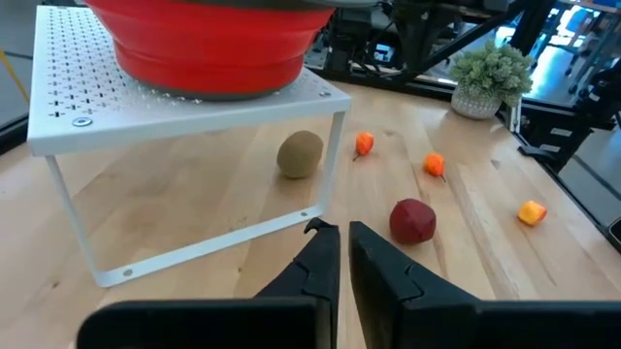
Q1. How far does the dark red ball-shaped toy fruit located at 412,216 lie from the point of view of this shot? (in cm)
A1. roughly 31.0 cm

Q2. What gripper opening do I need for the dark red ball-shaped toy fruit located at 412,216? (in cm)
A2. roughly 4.4 cm

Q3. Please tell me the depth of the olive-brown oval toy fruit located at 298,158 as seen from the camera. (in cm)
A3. roughly 37.1 cm

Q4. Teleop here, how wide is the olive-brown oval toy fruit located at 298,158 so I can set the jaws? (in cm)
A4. roughly 4.9 cm

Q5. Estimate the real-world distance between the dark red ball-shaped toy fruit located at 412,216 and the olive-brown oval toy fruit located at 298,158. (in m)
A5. roughly 0.145 m

